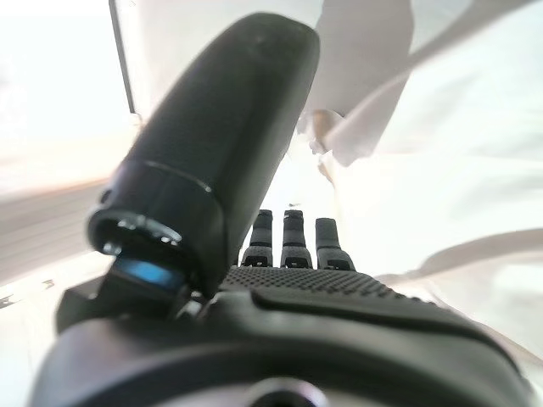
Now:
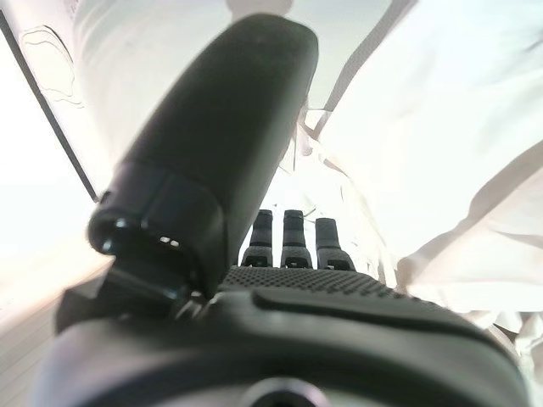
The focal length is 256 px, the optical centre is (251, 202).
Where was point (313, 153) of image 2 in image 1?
[316, 156]
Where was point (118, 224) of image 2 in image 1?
on the gripper
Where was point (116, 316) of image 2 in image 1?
on the gripper
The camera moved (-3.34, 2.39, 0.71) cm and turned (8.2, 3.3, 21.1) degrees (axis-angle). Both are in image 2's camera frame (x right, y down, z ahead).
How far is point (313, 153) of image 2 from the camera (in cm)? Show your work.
Match in image 1: (316, 156)
Lens distortion: small
Corrected for the turn = (316, 156) rotated by (-8.2, -3.3, -21.1) degrees = (286, 176)
Shift in x = 286 - 313 = -27 px
Pixels from centre = 286 - 251 = 35 px
Depth = (focal length * move right - pixels from centre * move ahead) / shift = (256 * (-3.34) - 35 * 0.71) / (-27) = (-855.04 - 24.85) / (-27) = -879.89 / (-27) = 32.6 cm
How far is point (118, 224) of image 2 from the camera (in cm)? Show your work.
Match in image 1: it moves with the camera, so can't triangulate
Depth ≈ 4.9 cm
